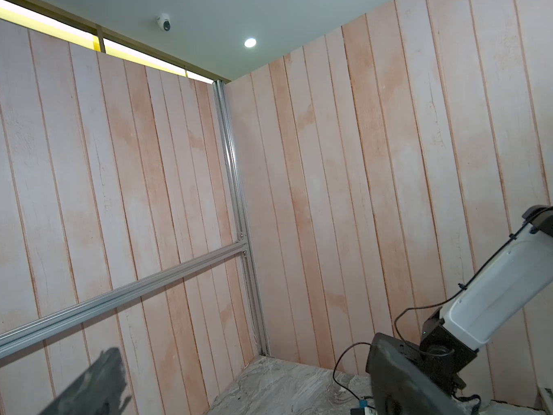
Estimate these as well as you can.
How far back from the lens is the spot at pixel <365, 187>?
79.0 centimeters.
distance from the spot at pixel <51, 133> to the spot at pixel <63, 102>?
7.4 centimeters.
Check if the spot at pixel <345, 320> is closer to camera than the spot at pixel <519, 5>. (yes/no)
No.
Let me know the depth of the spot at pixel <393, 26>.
71.5 centimeters.
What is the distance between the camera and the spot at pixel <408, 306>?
77.3 centimeters.
